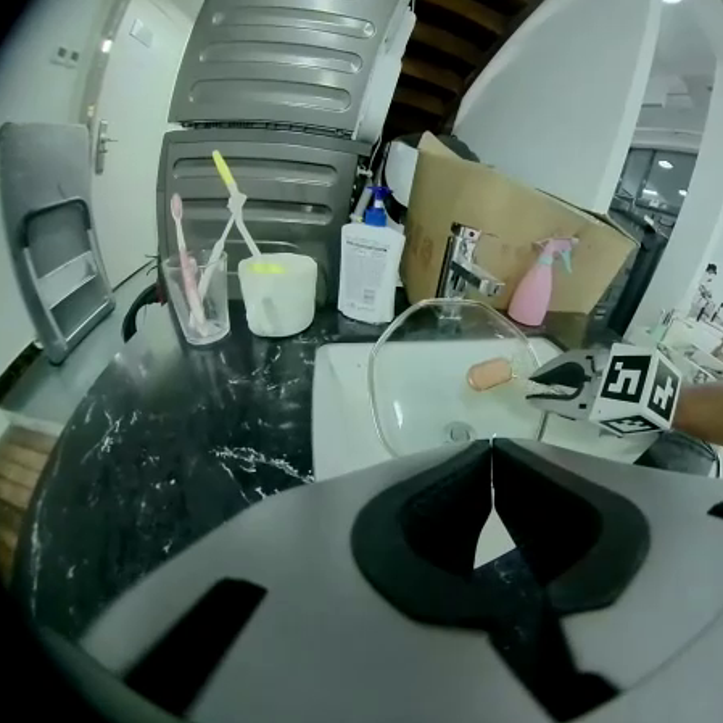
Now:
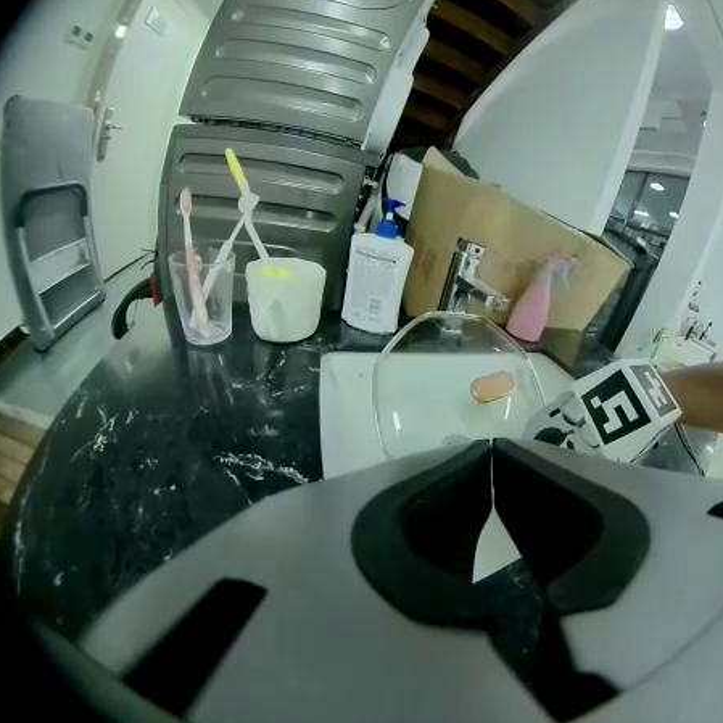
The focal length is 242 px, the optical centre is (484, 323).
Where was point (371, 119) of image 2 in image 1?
[360, 108]
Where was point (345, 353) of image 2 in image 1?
[341, 344]
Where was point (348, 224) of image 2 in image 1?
[343, 215]
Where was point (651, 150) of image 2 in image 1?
[657, 127]
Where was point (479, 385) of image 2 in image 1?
[474, 373]
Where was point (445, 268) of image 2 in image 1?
[441, 253]
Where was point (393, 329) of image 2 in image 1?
[389, 318]
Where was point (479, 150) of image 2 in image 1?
[479, 133]
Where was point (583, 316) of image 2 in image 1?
[589, 298]
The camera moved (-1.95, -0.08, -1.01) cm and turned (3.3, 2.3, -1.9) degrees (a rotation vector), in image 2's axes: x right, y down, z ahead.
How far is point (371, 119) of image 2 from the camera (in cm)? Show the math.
Same point in image 1: (360, 108)
Lens distortion: too large to triangulate
Depth ≈ 45.0 cm
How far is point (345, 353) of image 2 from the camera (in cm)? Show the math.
Same point in image 1: (341, 344)
Lens distortion: too large to triangulate
Depth ≈ 31.3 cm
